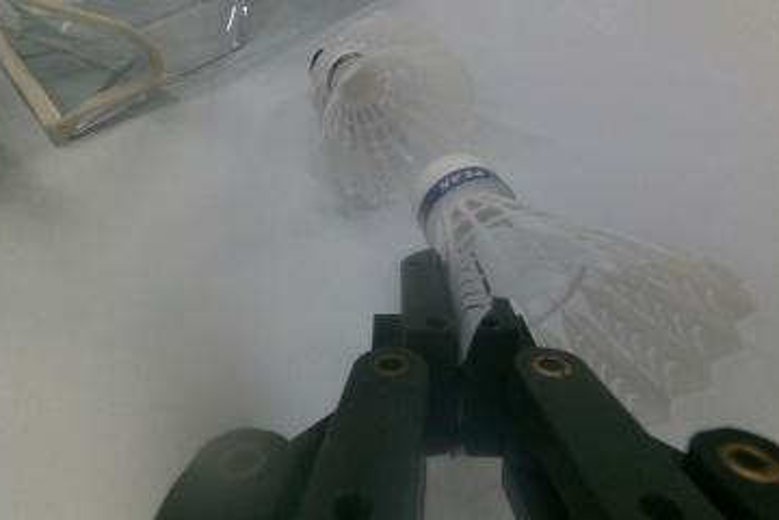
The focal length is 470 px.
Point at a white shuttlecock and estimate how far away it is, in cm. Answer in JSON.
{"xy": [617, 300], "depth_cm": 10.8}
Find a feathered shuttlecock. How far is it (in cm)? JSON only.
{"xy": [392, 81], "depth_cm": 21.1}
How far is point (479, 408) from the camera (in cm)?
7.8
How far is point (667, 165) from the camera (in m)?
0.190
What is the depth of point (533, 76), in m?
0.240
